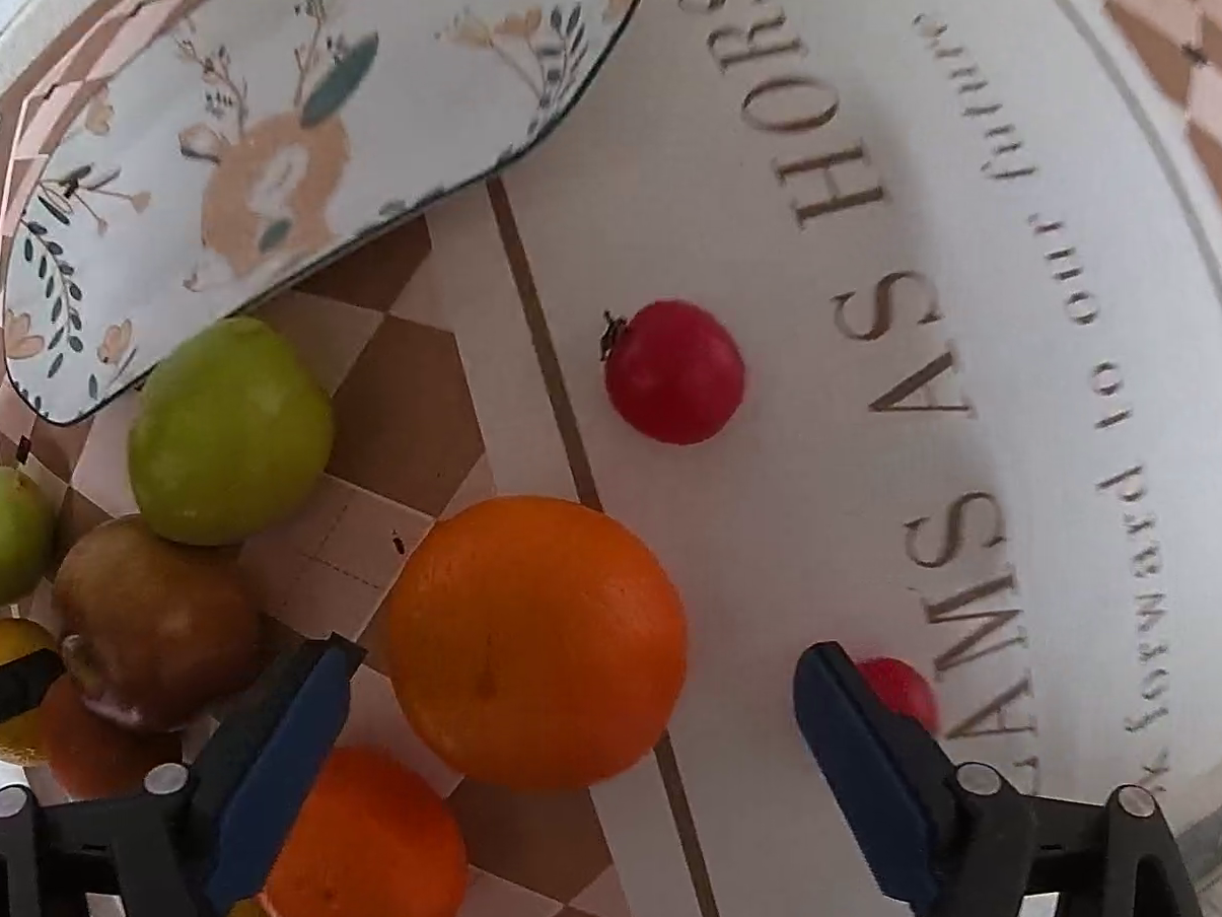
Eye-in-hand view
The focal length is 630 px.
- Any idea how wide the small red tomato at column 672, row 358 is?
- 3.0 centimeters
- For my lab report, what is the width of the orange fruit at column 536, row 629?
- 6.3 centimeters
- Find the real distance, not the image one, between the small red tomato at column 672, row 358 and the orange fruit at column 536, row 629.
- 6.3 centimeters
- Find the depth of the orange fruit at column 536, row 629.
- 11.7 centimeters
